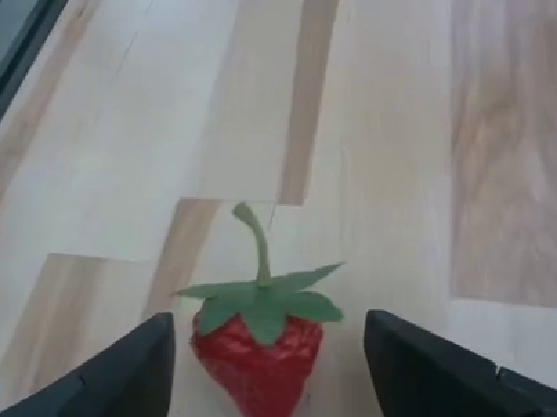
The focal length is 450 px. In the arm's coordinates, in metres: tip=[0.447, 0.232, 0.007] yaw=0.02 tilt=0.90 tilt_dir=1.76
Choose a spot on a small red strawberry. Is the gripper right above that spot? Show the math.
Small red strawberry: at (259, 356)
Going straight down, the gripper lands at: (272, 327)
Error right in the picture ≈ -0.002 m
Error up in the picture ≈ -0.011 m
Picture right, in the arm's axes = (cos(yaw), sin(yaw)) = (cos(0.02), sin(0.02)) = (1.000, 0.020)
Picture up, in the arm's axes = (-sin(yaw), cos(yaw)) = (-0.020, 1.000)
Move = error right × picture right + error up × picture up = -0.002 × (1.000, 0.020) + (-0.011) × (-0.020, 1.000) = (-0.002, -0.011) m
Target = tip + move = (0.447, 0.232) + (-0.002, -0.011) = (0.445, 0.221) m
Distance to move = √((-0.002)² + (-0.011)²) = 0.011 m
Lined up (within 0.02 m)? 0.011 < 0.02, so yes
